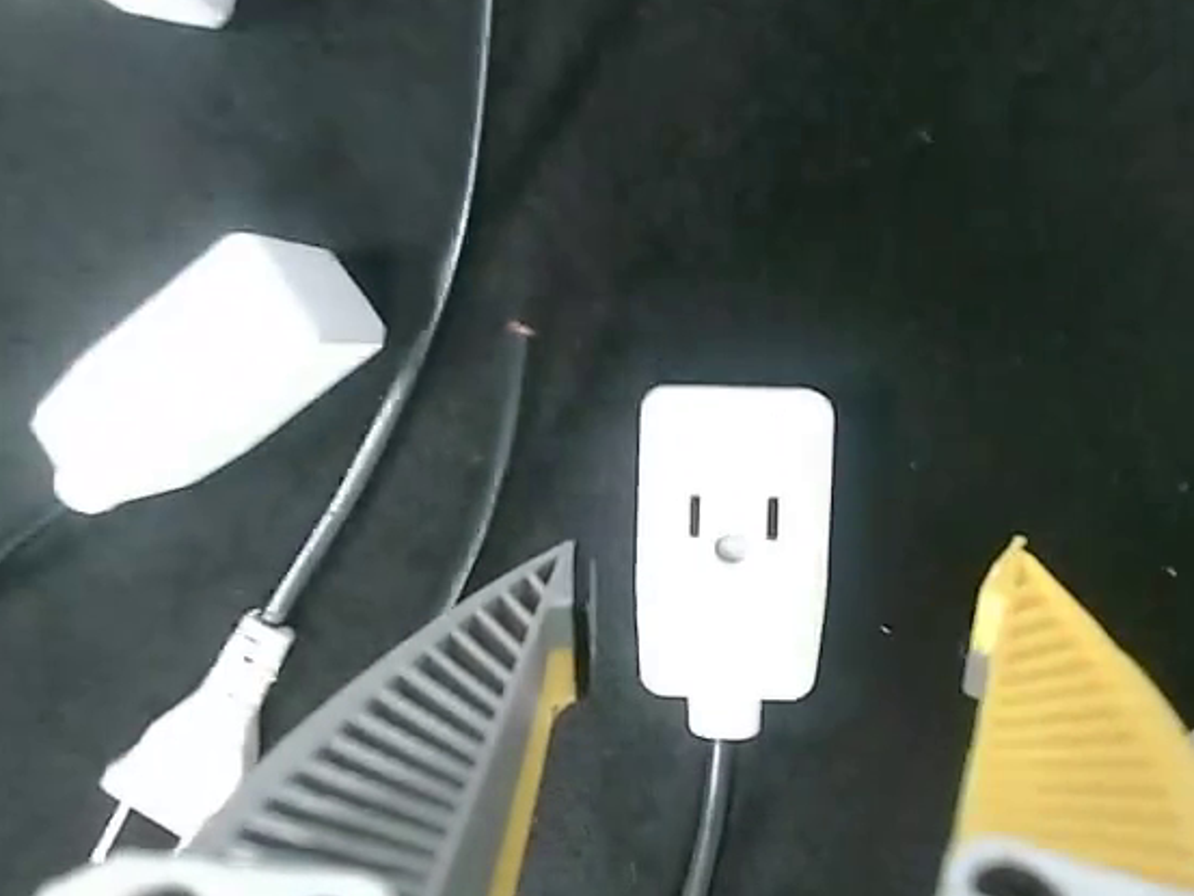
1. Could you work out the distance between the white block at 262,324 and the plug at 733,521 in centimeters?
7.2 centimetres
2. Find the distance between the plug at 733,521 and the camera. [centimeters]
13.7 centimetres
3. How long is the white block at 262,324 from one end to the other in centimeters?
5.5 centimetres
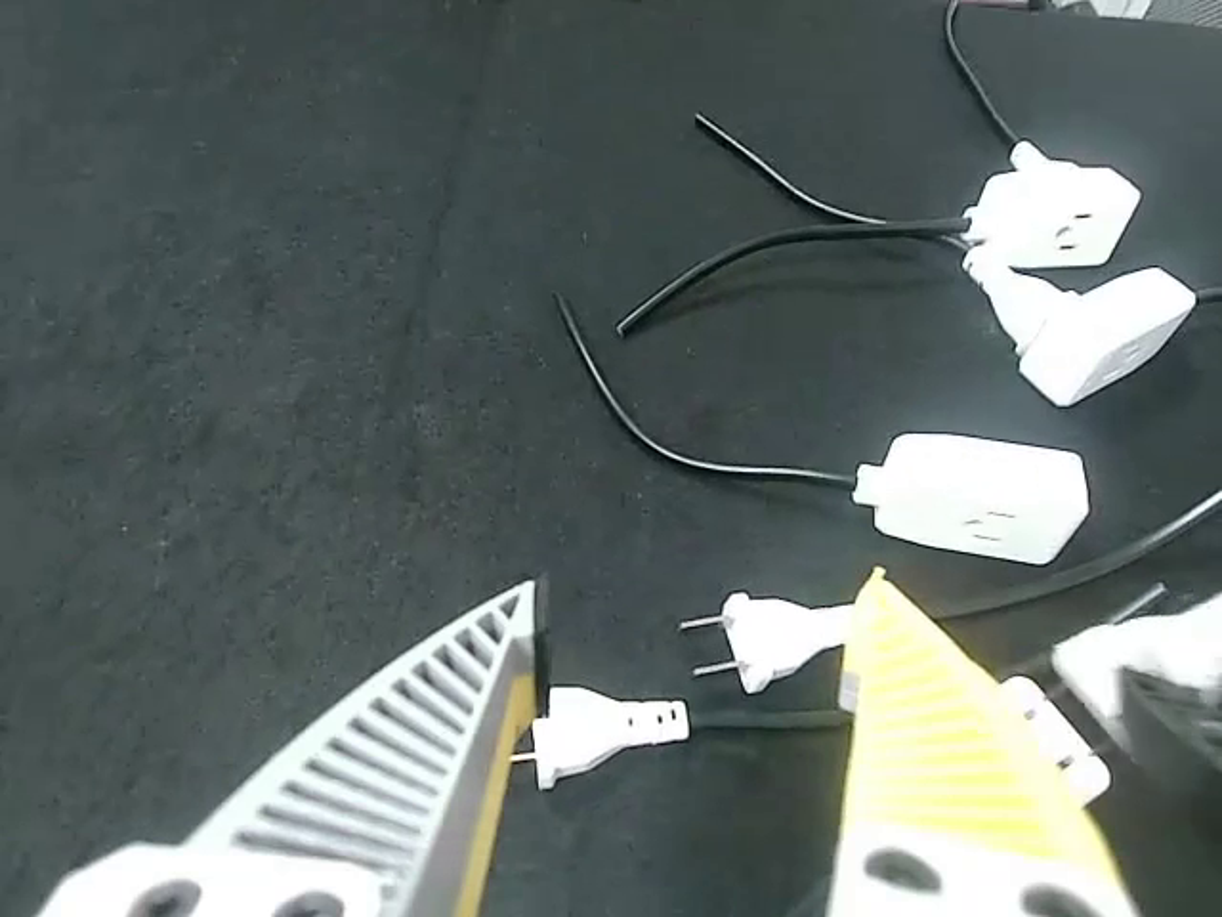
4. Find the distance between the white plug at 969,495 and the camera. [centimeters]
22.5 centimetres
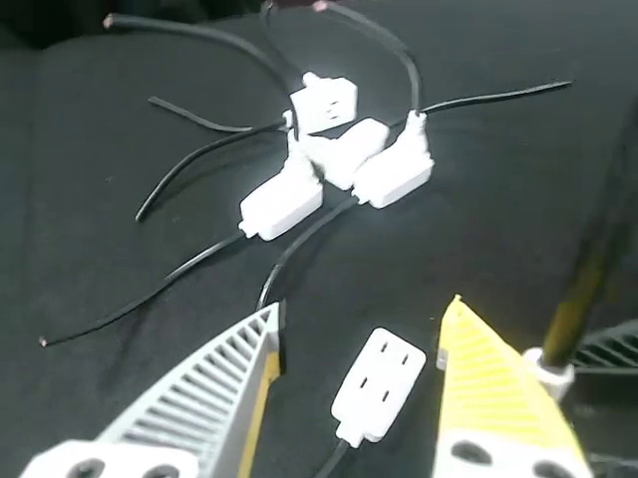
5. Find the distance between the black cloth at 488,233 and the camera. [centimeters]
29.3 centimetres
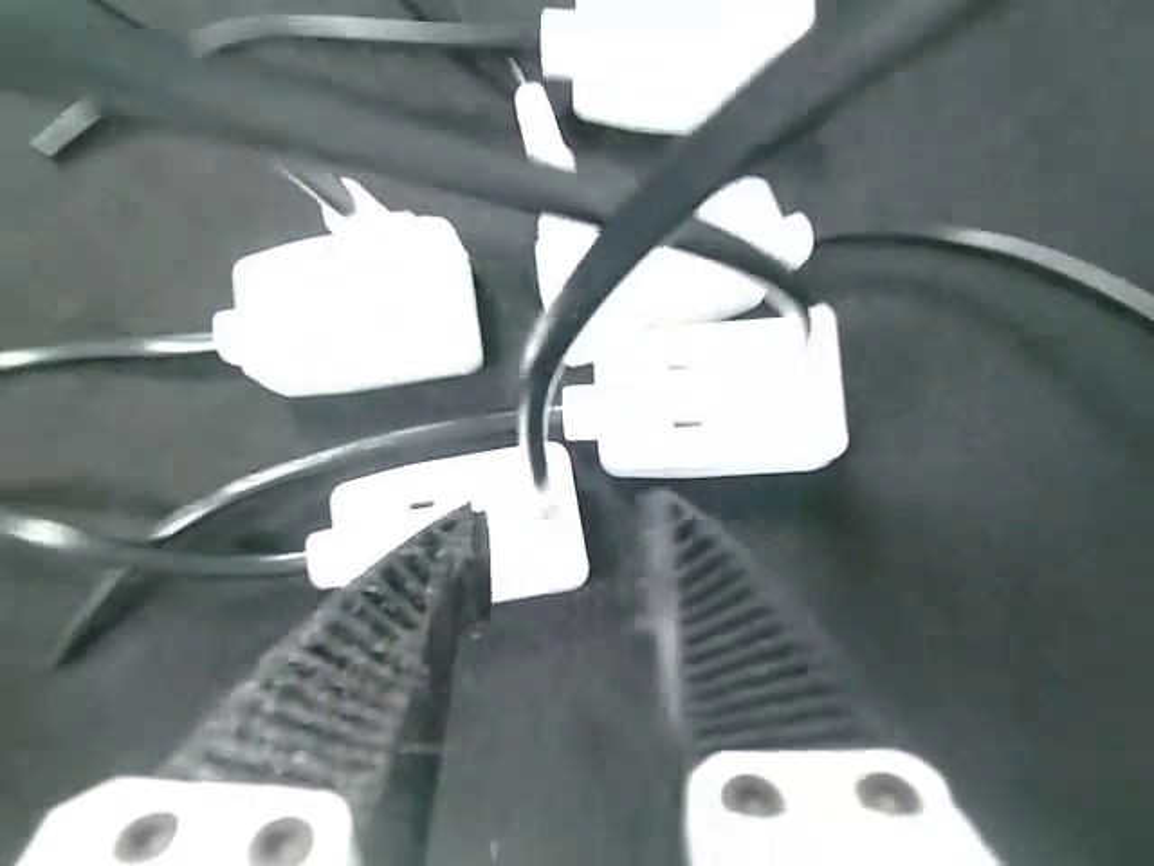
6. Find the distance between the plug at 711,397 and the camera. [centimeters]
15.6 centimetres
